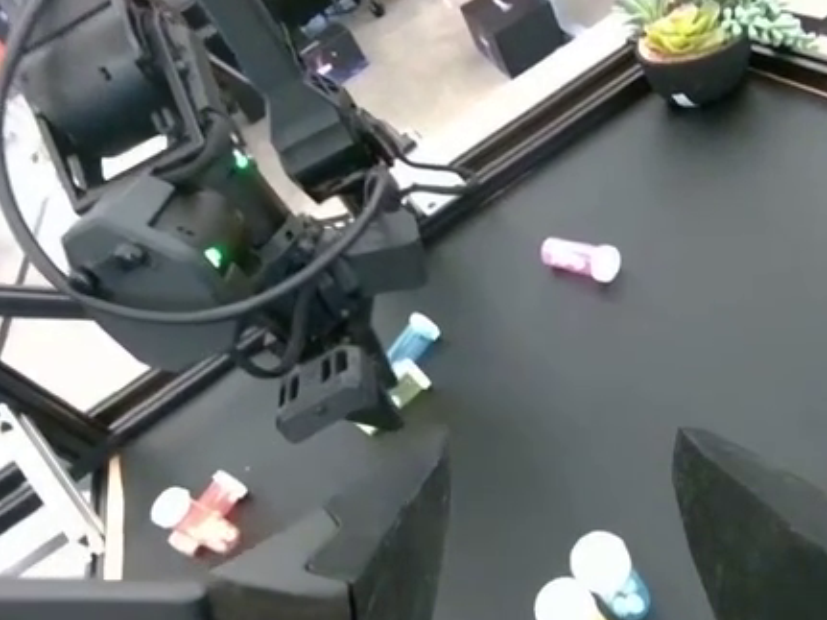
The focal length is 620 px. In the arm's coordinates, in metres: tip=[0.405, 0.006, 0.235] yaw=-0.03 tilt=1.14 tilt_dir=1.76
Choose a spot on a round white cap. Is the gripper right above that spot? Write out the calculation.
Round white cap: pixel (173, 503)
Spot straight below the gripper: below the picture
Gap right in the picture ~ -0.349 m
Gap up in the picture ~ 0.147 m
Picture right, in the arm's axes = (cos(yaw), sin(yaw)) = (cos(-0.03), sin(-0.03)) = (1.000, -0.030)
Picture up, in the arm's axes = (-sin(yaw), cos(yaw)) = (0.030, 1.000)
Move = gap right * picture right + gap up * picture up = -0.349 * (1.000, -0.030) + 0.147 * (0.030, 1.000) = (-0.345, 0.157) m
Goal = tip + move = (0.405, 0.006) + (-0.345, 0.157) = (0.060, 0.163) m
Length of the move = sqrt((-0.345)**2 + 0.157**2) = 0.379 m
Lined up (within 0.02 m)? 0.379 >= 0.02, so no
